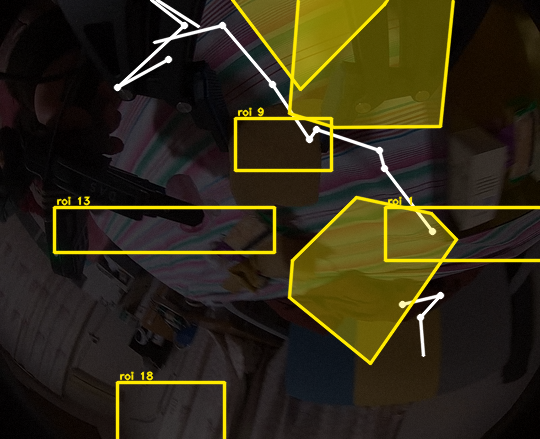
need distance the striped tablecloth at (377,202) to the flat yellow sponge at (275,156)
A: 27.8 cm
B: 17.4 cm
B
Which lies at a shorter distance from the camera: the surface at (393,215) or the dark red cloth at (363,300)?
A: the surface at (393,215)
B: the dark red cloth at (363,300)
A
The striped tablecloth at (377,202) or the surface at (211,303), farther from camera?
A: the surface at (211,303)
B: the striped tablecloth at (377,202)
A
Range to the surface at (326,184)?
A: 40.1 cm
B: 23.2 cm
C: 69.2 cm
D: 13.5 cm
B
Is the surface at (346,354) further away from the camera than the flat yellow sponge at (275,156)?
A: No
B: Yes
B
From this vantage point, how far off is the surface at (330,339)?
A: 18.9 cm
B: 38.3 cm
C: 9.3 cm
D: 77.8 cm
D
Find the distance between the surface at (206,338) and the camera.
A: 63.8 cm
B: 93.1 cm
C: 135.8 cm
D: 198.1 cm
C
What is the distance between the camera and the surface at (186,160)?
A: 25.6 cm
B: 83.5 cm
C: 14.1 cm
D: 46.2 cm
A
